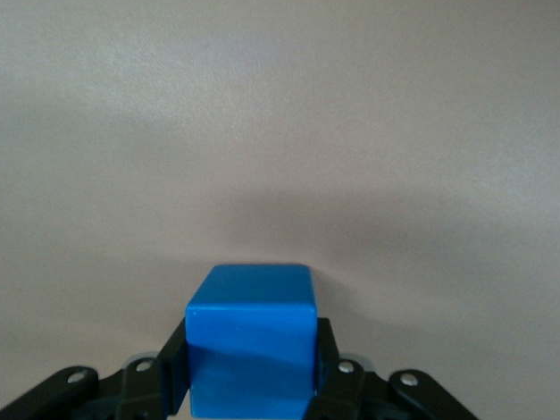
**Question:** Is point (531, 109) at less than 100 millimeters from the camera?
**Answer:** No

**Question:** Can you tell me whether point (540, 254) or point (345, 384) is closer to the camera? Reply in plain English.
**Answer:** Going with point (345, 384).

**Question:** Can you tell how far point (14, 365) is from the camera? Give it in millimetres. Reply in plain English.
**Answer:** About 191 millimeters from the camera.

